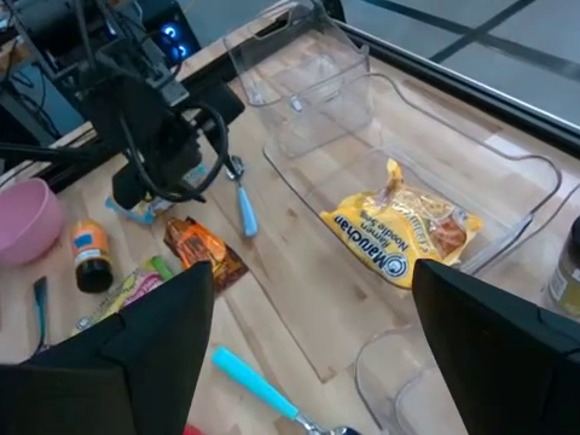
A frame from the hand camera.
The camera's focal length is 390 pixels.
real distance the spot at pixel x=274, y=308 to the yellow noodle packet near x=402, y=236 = 15.9 cm
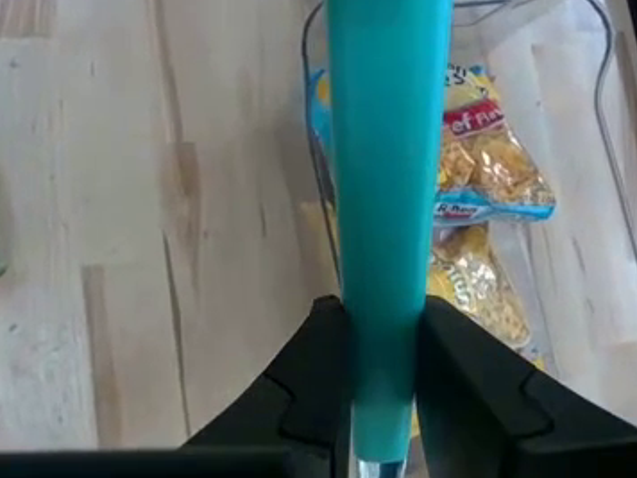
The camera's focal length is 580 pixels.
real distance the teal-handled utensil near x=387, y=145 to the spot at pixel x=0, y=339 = 27.7 cm
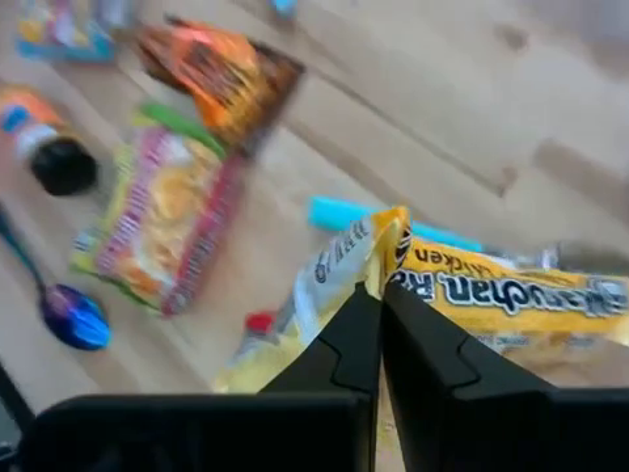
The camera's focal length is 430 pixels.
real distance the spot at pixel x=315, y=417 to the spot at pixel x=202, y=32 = 33.8 cm
